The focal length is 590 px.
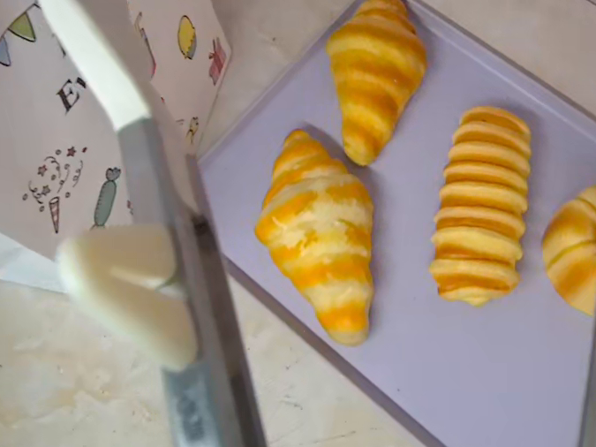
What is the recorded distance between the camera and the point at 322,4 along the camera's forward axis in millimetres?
537

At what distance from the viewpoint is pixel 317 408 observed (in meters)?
0.428

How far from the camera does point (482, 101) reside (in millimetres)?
484

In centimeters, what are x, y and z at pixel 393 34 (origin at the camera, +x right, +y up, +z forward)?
(7.9, 14.5, 46.8)

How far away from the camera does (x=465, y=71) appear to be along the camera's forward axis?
49.5cm

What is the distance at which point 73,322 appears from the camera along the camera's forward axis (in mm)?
469

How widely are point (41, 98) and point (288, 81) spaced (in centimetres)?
23.5

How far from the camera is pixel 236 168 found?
0.491 meters

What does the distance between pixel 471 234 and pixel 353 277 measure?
0.088 m

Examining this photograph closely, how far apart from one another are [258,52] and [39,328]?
258mm

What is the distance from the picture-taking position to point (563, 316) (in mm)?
421

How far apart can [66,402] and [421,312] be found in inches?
9.70

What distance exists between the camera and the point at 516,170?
43.4cm

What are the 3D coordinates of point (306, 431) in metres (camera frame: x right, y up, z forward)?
(0.010, -0.128, 0.425)

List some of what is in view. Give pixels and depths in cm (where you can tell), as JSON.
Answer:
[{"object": "ring bun", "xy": [577, 246]}, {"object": "lavender tray", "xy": [477, 391], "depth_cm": 41.3}]

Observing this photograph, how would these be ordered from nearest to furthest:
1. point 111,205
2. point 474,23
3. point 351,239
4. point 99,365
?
point 111,205
point 351,239
point 99,365
point 474,23

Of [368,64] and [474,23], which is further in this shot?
[474,23]

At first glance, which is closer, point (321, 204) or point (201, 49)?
point (321, 204)
